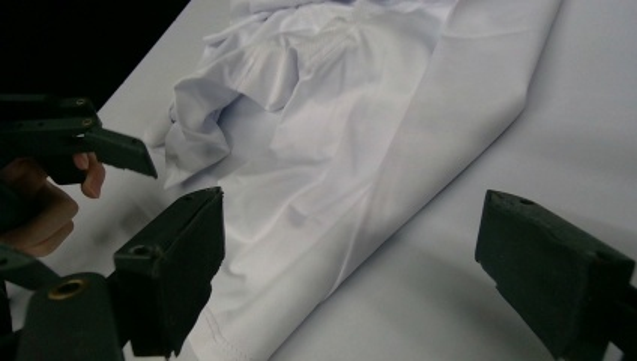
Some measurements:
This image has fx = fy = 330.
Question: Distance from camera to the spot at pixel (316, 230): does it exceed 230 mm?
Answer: no

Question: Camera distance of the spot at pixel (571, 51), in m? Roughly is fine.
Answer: approx. 0.15 m

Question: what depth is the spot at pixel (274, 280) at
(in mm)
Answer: approx. 163 mm

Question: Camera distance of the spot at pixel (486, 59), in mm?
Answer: approx. 168 mm

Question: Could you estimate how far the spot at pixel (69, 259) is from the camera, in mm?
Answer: approx. 295 mm

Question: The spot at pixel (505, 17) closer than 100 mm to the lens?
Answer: no

